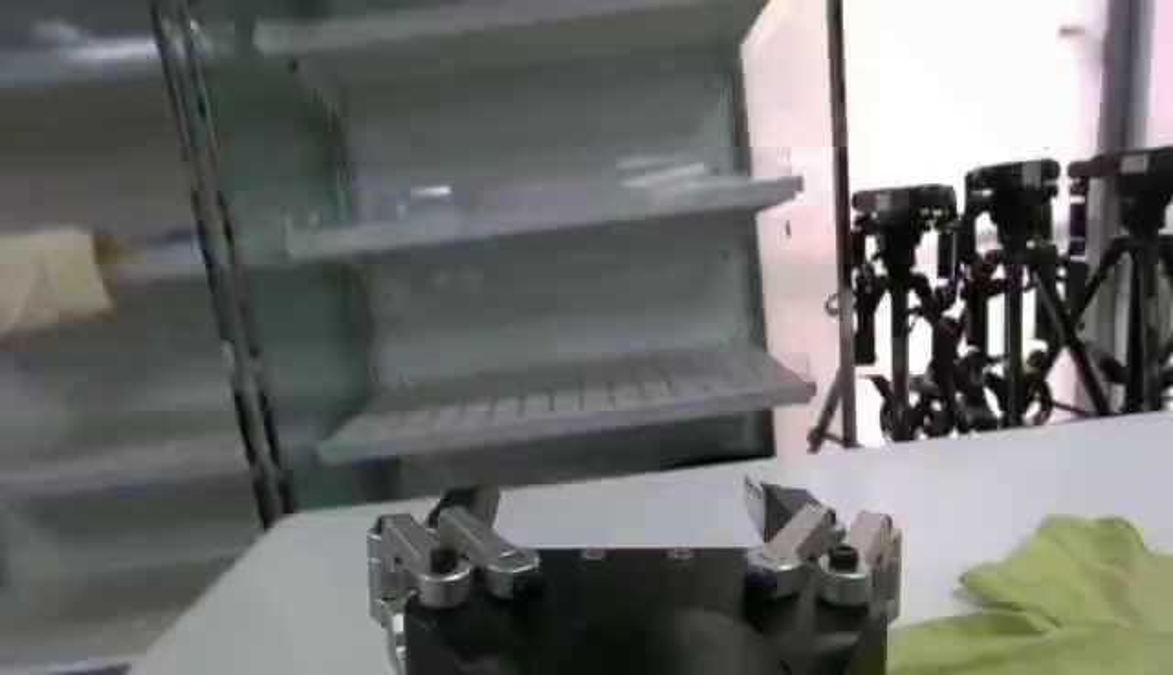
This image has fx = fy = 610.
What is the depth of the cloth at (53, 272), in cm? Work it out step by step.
True size: about 15.7 cm
Edges: (52, 230), (56, 323)
Size in pixels = sqrt((56 - 52)^2 + (323 - 230)^2) = 93 px
Depth = focal length * true size / size in pixels = 610 * 15.7 / 93 = 103.0 cm
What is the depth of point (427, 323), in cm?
140.5
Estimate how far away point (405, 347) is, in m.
1.412
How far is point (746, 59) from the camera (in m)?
1.354
